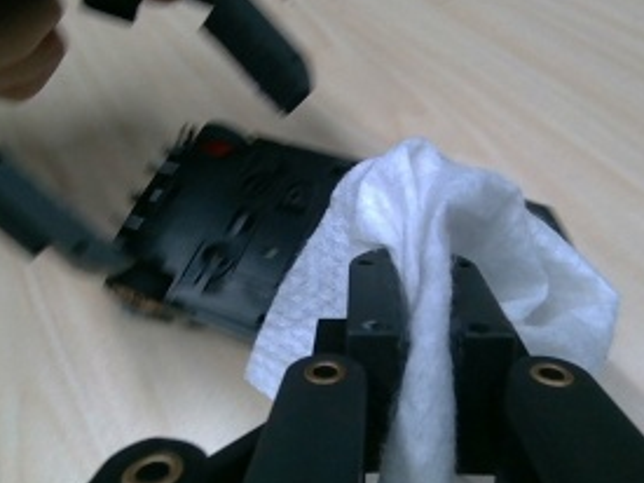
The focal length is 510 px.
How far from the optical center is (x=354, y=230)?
0.097 meters

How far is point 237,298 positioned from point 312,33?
18.9 centimetres

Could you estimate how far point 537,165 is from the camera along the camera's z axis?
19.9 centimetres

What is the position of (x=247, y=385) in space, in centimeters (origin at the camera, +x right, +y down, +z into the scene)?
(-2.4, 4.6, 16.4)

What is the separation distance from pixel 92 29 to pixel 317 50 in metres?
0.149

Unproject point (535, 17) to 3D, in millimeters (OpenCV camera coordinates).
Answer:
(112, -117, 260)

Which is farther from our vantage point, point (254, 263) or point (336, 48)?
point (336, 48)

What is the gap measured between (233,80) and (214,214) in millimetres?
127

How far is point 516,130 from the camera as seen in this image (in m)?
0.213

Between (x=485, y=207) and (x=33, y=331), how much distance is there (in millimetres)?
170

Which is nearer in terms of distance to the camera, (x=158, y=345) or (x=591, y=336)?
(x=591, y=336)

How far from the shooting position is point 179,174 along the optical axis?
0.174 m

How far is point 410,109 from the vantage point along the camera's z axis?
9.12 inches

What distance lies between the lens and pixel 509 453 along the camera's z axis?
0.201 ft

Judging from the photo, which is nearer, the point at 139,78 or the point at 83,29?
the point at 139,78

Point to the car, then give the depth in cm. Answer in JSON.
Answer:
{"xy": [223, 223], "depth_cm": 16.2}

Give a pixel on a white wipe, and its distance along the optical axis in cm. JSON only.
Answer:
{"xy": [413, 207], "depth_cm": 9.2}

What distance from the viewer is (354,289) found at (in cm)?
8.3

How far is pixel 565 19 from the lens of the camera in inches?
10.05
